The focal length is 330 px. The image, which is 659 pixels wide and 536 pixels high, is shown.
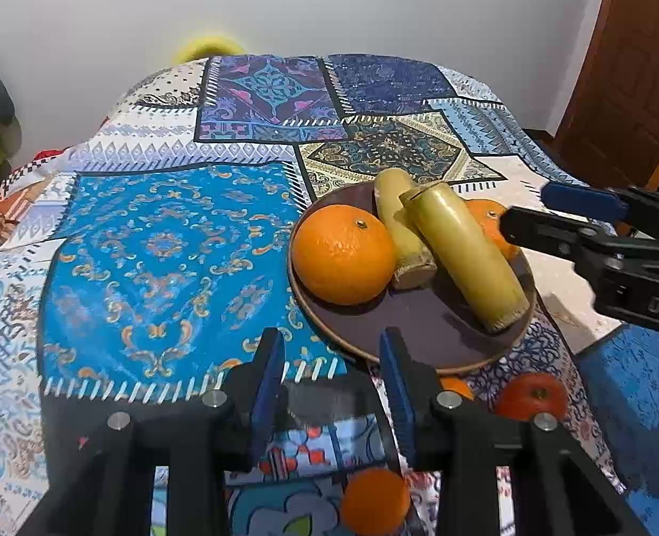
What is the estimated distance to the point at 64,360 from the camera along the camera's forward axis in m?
0.161

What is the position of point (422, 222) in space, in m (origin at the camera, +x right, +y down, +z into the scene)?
(0.063, -0.031, 0.216)

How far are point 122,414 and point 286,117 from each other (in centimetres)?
42.7

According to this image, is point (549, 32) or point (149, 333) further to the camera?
point (549, 32)

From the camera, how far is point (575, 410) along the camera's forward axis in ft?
0.588

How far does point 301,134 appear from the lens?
40.5 cm

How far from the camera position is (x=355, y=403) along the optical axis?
0.182 metres

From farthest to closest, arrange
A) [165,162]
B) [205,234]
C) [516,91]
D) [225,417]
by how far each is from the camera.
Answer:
[516,91] > [165,162] > [205,234] > [225,417]

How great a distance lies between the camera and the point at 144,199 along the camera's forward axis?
0.889 ft

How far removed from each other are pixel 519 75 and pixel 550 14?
459 millimetres

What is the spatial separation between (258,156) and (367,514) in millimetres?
358

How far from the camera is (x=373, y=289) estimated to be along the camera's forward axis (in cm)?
20.0

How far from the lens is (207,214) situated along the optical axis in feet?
0.893

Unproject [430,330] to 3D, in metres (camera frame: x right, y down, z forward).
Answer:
(0.069, 0.043, 0.215)

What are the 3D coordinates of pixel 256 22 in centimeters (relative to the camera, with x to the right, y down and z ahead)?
(-27.4, -88.9, 93.3)

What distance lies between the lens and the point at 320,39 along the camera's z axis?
41.67 inches

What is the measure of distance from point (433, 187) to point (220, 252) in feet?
0.533

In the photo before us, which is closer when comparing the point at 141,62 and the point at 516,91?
the point at 141,62

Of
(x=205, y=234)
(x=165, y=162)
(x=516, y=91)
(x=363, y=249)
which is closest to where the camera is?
(x=363, y=249)

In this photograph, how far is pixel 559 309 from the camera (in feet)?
0.790

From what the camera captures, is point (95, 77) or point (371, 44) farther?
point (371, 44)

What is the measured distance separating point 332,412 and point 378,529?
0.246 ft

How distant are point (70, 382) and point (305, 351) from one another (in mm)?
165
